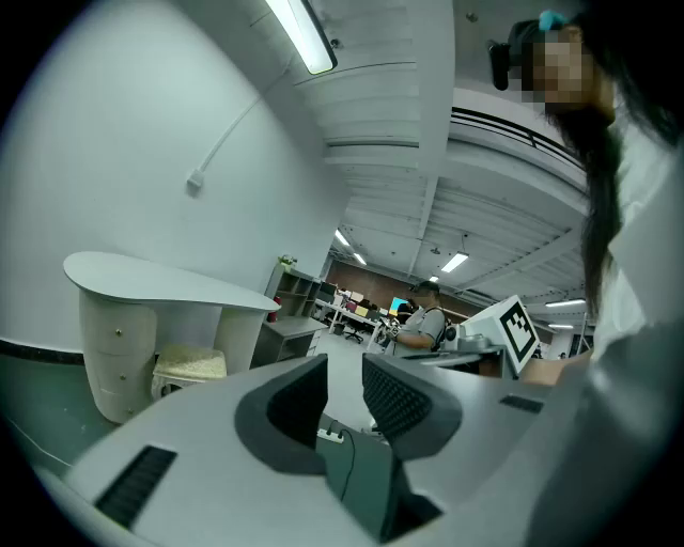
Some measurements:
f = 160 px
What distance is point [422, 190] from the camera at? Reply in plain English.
Depth: 1.84 m.
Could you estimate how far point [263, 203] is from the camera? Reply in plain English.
Roughly 1.26 m from the viewpoint.
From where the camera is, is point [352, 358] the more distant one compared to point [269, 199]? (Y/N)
Y
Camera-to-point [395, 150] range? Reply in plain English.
Roughly 1.38 m from the viewpoint.
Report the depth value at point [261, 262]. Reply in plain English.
The camera is 1.44 m from point [261, 262].
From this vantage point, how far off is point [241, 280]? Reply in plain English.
About 1.28 m from the camera.
